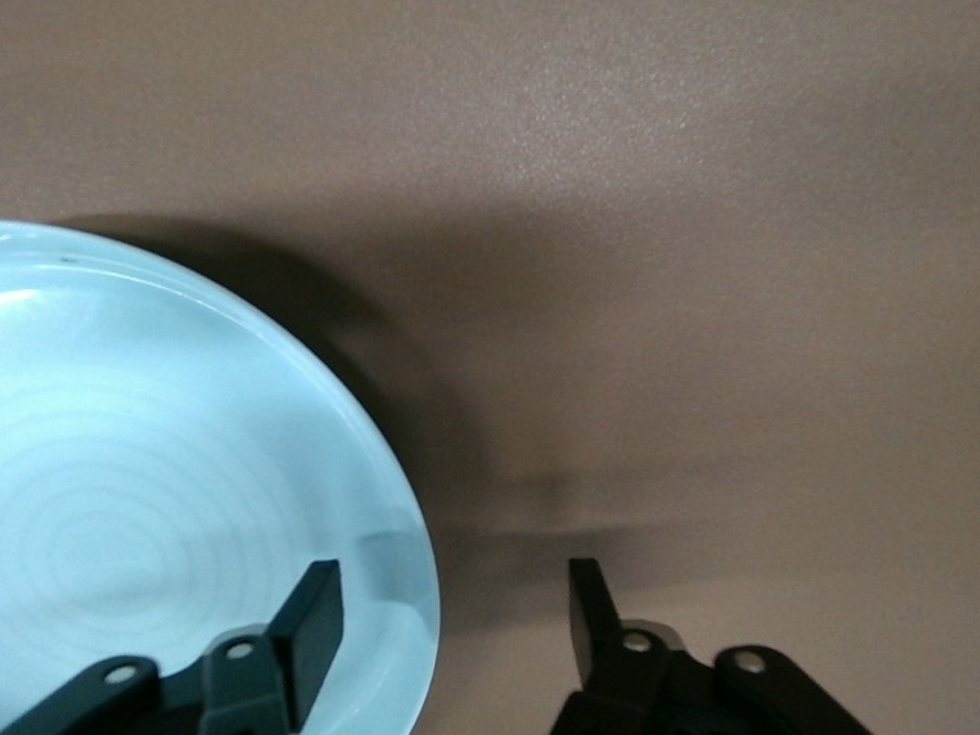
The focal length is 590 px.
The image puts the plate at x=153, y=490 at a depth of 15.7 cm.
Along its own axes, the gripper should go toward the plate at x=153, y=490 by 8.0 cm left and 2.8 cm up.
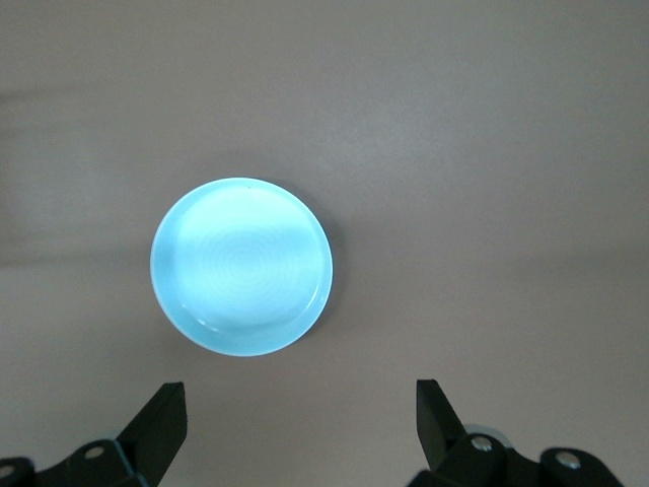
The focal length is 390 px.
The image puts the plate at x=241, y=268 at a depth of 41.9 cm.
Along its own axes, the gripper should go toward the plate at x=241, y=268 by 7.8 cm left and 0.5 cm up.
